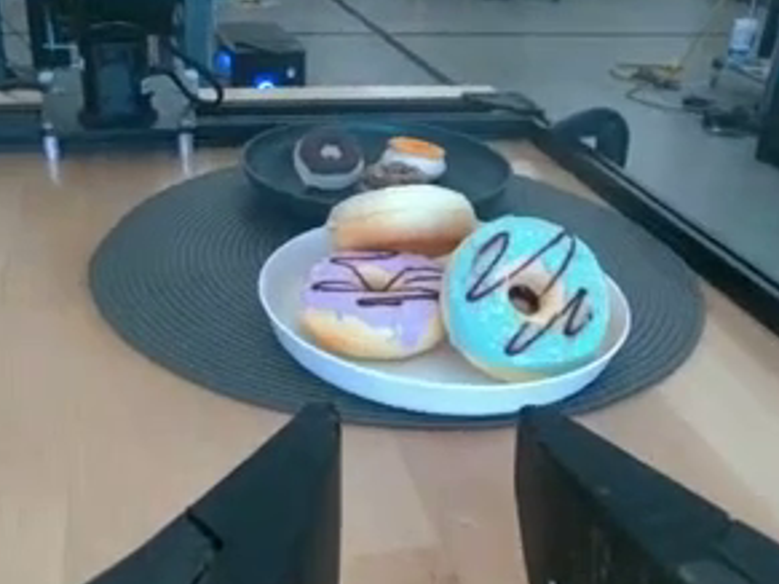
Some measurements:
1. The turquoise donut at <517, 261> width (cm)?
8.0 centimeters or so.
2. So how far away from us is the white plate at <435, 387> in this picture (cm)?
The white plate at <435, 387> sits about 38.5 centimeters away.
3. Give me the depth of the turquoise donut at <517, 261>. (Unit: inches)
Estimated at 16.4 inches.
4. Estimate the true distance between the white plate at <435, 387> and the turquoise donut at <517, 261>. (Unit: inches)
3.1 inches or so.
